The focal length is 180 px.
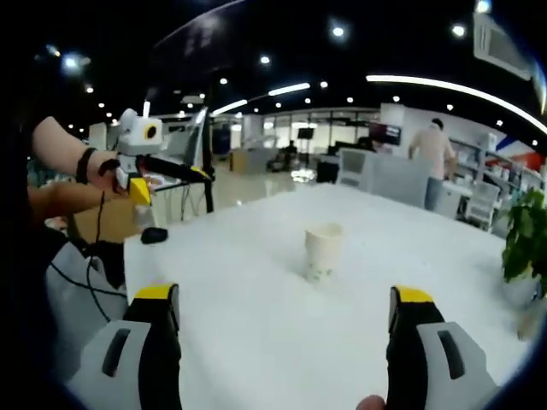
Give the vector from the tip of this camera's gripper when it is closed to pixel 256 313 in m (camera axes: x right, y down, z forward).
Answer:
(-0.054, 0.124, 0.145)

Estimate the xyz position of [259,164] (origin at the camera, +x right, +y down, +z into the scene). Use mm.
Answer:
(-683, -1333, 5356)

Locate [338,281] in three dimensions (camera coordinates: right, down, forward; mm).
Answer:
(120, 155, 351)

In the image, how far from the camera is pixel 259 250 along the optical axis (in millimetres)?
460

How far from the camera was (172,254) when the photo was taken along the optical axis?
1.332 feet

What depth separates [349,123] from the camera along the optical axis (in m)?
5.194

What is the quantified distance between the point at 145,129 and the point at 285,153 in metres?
5.742

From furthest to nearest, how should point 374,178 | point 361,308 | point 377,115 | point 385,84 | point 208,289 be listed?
point 377,115 → point 385,84 → point 374,178 → point 208,289 → point 361,308

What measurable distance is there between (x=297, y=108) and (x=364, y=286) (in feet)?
20.791

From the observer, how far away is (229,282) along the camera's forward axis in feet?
1.119

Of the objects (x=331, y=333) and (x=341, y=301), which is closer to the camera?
(x=331, y=333)

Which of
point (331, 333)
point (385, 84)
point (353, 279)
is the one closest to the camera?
point (331, 333)

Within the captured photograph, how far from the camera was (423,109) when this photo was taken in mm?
3187

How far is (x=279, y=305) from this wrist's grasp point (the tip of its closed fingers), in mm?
204

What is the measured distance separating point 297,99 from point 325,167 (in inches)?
113.14

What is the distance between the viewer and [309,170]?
550.8 cm

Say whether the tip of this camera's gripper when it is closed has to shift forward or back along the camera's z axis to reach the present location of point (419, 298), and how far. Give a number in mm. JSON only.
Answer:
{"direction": "back", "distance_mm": 55}

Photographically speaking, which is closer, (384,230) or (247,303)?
(247,303)

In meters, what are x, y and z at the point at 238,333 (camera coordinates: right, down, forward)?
(-0.067, 0.195, 0.229)

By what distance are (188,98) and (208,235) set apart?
5366 mm

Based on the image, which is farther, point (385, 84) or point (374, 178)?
point (385, 84)

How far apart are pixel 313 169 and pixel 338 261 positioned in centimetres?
530.5

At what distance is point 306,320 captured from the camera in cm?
25.9

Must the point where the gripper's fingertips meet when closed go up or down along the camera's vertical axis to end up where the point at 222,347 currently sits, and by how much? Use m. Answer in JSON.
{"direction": "down", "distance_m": 0.150}

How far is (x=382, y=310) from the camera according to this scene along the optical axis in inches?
10.32

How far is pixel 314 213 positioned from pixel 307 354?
564 millimetres

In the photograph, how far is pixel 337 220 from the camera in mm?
648
